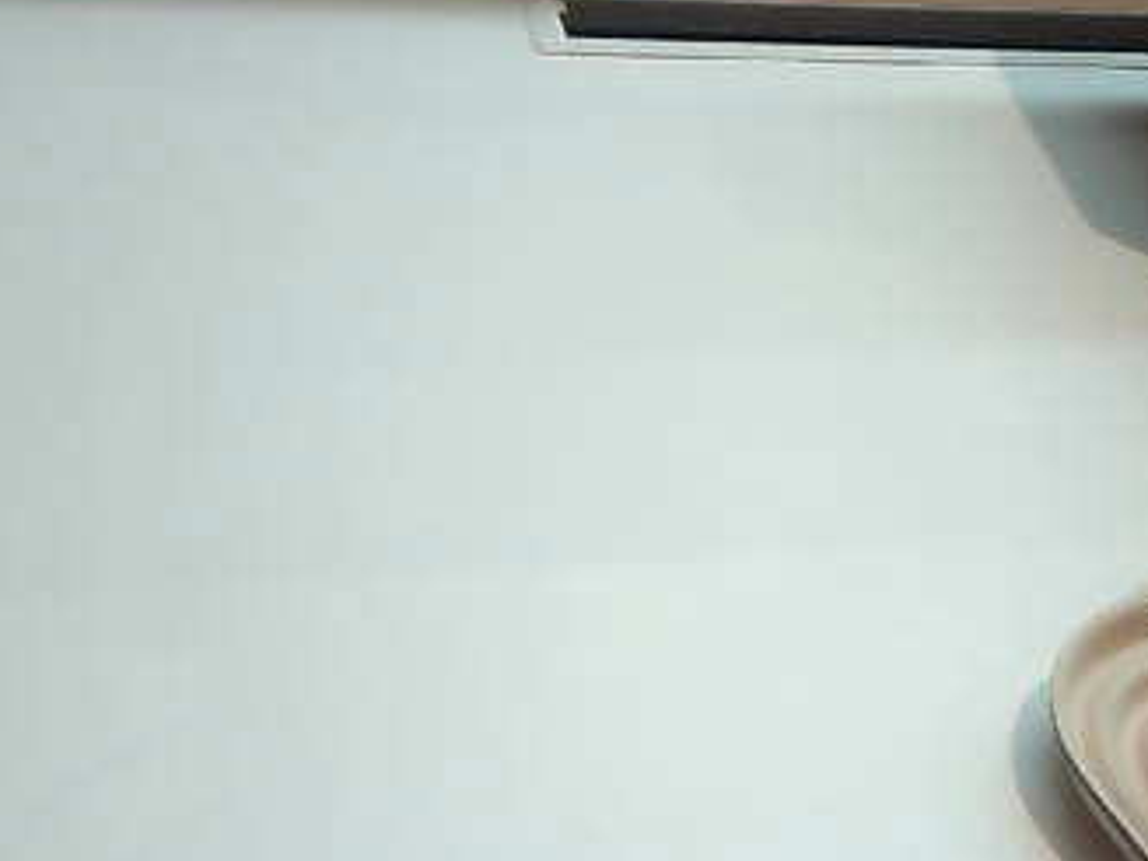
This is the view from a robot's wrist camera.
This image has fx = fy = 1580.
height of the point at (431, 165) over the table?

approx. 0.0 cm

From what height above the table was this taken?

approx. 24.0 cm

